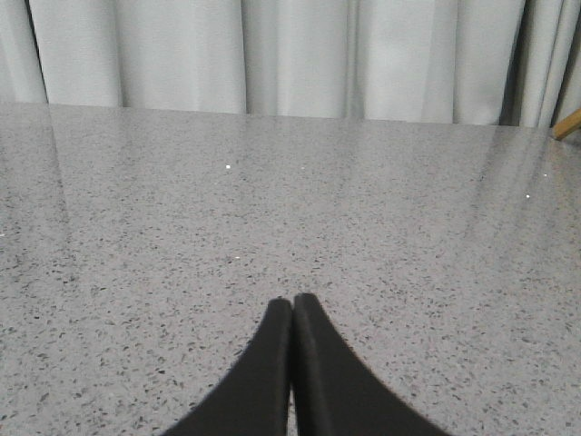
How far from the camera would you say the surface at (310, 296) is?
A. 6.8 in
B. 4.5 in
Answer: B.
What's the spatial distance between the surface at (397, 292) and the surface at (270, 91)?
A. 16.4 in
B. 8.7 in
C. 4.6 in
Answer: A.
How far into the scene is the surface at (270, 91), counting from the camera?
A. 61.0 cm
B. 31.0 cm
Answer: A.
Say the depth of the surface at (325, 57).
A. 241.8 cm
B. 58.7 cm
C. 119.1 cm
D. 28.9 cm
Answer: B.
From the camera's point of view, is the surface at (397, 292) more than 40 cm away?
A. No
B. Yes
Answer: A.
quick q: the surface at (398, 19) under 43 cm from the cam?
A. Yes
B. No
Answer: B.
